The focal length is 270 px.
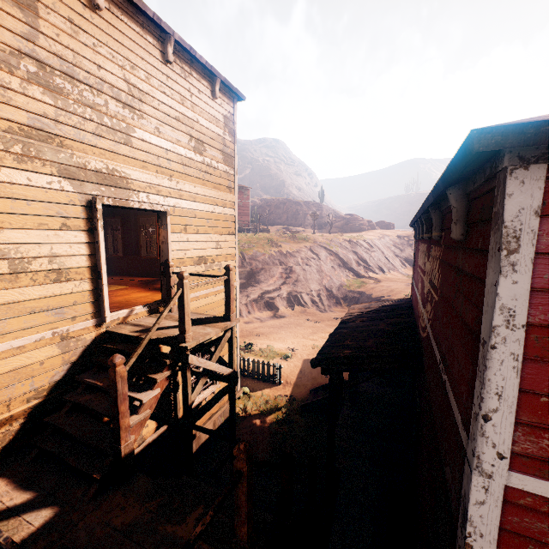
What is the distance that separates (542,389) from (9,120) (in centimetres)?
645

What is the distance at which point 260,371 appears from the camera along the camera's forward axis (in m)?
13.6

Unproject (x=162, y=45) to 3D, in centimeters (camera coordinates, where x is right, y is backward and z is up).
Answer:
(-251, -616, 515)

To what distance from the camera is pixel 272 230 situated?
1999 inches

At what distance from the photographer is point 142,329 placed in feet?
17.1

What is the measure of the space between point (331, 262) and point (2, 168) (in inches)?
1120

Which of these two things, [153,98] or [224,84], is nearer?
[153,98]

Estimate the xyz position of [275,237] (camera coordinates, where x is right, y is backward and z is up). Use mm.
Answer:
(160, -34062, 4630)

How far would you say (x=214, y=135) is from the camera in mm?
7980

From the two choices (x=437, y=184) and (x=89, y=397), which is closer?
(x=437, y=184)

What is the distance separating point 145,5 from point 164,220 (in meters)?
4.18

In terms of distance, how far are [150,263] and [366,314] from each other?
859 centimetres

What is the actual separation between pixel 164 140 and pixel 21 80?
8.70ft

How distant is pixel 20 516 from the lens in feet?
10.4

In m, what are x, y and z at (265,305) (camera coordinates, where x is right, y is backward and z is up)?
(-0.80, -24.47, -2.79)

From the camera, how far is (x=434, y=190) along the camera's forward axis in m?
3.09

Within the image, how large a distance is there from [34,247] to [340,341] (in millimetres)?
6678

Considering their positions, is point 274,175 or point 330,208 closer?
point 330,208

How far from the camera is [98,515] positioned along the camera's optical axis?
3.19 meters

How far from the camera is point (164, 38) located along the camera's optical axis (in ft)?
20.2

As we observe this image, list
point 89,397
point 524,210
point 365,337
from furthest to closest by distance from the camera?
point 365,337, point 89,397, point 524,210

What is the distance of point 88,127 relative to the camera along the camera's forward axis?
190 inches

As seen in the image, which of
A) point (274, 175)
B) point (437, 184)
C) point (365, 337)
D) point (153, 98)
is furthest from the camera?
point (274, 175)
